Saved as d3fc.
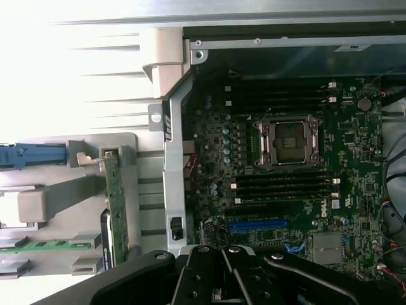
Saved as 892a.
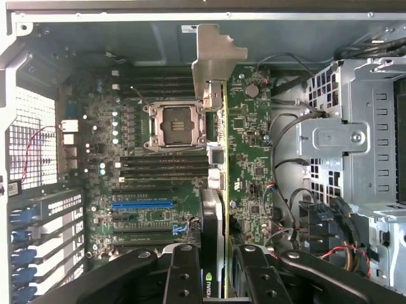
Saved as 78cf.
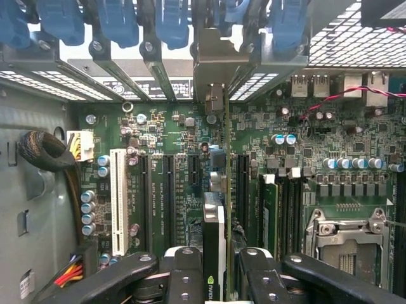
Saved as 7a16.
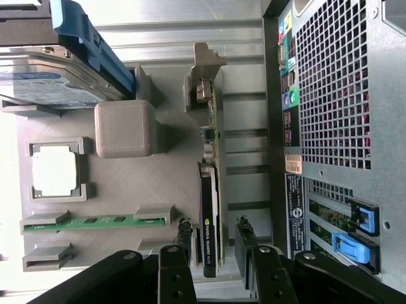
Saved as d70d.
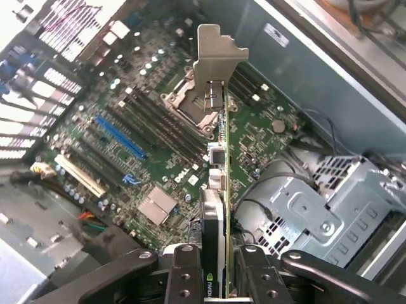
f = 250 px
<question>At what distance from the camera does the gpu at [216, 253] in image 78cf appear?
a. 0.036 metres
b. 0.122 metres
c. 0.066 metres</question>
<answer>b</answer>
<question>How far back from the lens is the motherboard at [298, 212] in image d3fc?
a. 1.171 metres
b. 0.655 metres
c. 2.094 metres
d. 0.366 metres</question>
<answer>d</answer>
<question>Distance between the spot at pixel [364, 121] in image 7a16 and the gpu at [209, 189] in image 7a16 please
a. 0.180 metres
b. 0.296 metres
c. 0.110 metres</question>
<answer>c</answer>
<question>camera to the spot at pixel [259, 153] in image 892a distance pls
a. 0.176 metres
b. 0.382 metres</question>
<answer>b</answer>
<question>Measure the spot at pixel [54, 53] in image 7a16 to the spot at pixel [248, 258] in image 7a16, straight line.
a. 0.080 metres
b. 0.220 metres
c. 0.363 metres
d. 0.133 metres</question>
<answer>d</answer>
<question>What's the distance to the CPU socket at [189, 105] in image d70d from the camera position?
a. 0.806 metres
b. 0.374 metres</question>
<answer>b</answer>
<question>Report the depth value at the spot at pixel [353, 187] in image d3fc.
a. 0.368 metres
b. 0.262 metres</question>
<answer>a</answer>
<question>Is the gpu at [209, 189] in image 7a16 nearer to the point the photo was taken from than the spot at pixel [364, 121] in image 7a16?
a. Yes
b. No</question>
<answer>b</answer>
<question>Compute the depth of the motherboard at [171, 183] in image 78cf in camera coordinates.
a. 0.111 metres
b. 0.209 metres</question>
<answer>b</answer>
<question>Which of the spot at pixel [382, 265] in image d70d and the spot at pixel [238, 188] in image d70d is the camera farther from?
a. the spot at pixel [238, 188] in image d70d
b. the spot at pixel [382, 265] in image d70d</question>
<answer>a</answer>
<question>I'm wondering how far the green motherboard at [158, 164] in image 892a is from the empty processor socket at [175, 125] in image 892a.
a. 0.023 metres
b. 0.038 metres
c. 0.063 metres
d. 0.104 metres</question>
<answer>c</answer>
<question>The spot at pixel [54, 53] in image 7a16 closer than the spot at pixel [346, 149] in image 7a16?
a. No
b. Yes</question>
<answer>b</answer>
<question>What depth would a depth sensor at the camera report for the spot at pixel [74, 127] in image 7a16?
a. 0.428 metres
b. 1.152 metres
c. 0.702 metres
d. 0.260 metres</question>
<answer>d</answer>
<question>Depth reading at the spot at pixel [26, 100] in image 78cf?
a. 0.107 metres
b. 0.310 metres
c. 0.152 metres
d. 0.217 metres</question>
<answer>c</answer>
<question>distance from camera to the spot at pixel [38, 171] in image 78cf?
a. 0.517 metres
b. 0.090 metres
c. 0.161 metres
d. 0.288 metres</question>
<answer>c</answer>
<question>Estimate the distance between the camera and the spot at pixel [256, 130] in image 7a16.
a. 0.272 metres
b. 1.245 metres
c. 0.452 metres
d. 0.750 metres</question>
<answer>a</answer>
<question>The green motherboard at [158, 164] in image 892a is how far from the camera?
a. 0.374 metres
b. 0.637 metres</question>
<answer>a</answer>
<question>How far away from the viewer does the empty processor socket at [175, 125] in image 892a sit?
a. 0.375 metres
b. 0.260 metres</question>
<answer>a</answer>
